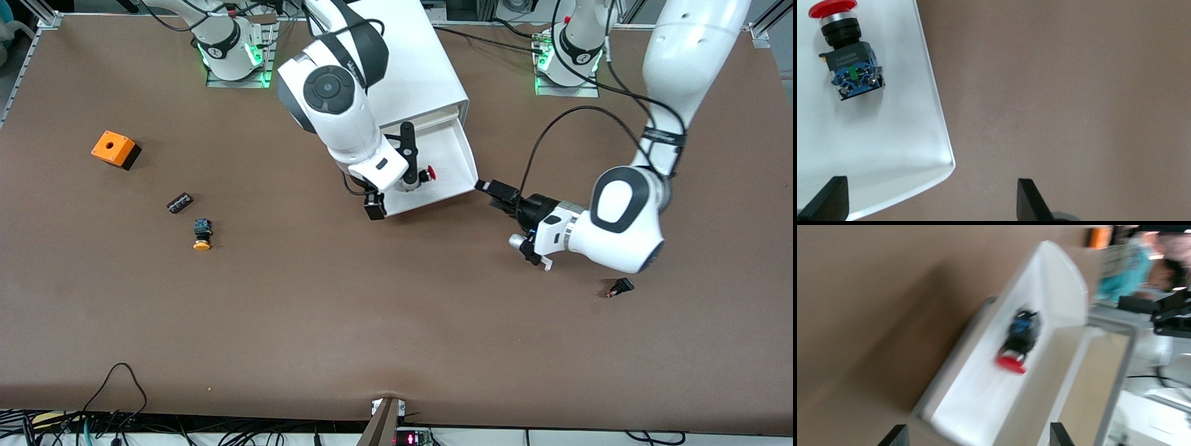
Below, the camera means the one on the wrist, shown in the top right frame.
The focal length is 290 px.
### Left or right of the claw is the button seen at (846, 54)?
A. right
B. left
B.

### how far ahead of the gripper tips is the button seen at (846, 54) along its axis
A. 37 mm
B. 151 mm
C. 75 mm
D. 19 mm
C.

